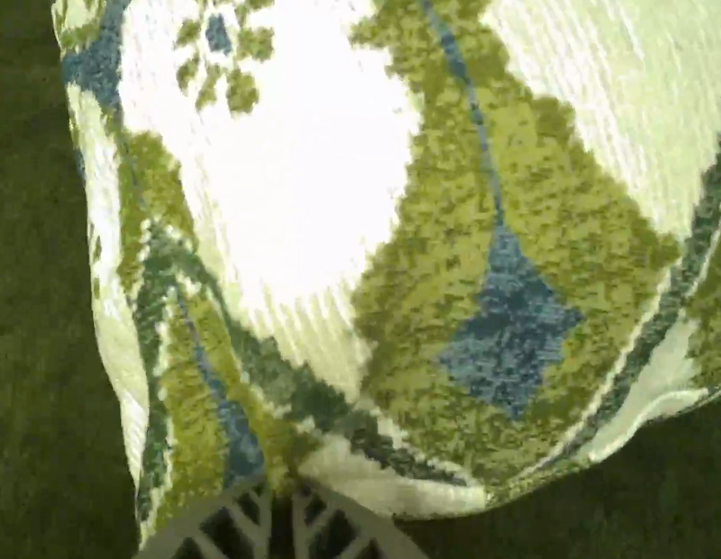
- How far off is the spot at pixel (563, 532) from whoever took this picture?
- 21.7 cm
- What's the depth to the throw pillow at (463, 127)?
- 9.9 cm
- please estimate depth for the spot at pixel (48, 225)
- 25.5 cm
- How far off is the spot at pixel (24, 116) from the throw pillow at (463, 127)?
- 31.5 cm
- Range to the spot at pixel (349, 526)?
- 9.6 cm
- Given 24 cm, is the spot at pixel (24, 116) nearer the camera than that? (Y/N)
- N
